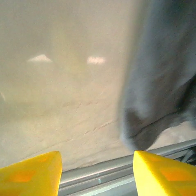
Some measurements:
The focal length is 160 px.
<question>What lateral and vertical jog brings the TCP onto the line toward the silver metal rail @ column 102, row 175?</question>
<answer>8 millimetres right and 119 millimetres down, roughly.</answer>
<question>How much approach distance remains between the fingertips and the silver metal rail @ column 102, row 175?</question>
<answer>Approx. 82 millimetres.</answer>
